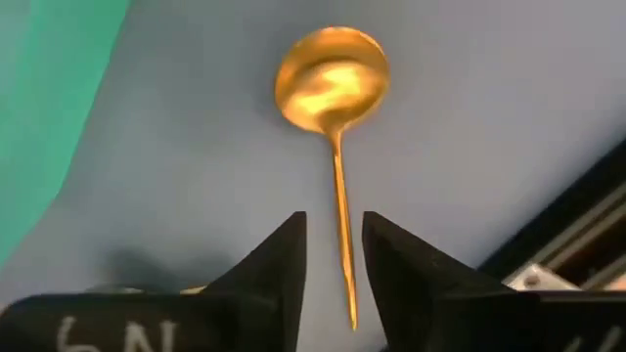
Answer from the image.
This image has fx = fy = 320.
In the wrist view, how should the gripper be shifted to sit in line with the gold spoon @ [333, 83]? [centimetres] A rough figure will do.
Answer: Needs 0 cm left and 4 cm up to point at the gold spoon @ [333, 83].
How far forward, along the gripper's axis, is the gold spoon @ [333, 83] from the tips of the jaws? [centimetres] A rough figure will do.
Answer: Approx. 4 cm.
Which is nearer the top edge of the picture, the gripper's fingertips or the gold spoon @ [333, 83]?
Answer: The gold spoon @ [333, 83] is closer to the top edge than the gripper's fingertips.
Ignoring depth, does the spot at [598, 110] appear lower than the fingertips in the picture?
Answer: No.
